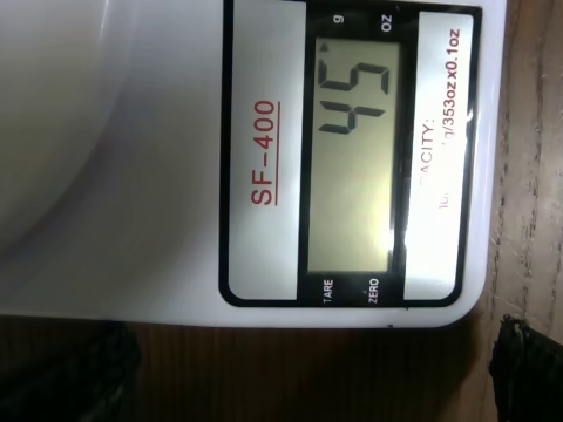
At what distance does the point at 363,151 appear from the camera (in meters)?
0.086

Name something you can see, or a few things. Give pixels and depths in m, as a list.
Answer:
- scale (153, 141): 0.088 m
- display (353, 154): 0.086 m

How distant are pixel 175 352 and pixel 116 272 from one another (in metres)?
0.032

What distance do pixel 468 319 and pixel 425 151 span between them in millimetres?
49

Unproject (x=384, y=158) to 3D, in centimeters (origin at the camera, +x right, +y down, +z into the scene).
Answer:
(2.4, -1.2, 8.5)

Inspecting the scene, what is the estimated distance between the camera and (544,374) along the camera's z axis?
0.246 feet

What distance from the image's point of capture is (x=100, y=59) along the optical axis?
0.263 ft

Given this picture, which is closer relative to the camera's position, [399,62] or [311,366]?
[399,62]

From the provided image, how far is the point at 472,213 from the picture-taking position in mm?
86

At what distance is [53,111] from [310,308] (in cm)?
6.9

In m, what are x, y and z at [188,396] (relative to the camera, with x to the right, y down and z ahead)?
(-0.026, 0.053, 0.110)

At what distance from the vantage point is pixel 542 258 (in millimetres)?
96

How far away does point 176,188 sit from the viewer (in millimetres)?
89

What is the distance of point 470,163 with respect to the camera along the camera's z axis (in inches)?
3.33

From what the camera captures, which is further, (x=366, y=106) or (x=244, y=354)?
(x=244, y=354)

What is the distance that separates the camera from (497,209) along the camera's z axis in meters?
0.096

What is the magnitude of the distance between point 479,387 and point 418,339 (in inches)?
0.87
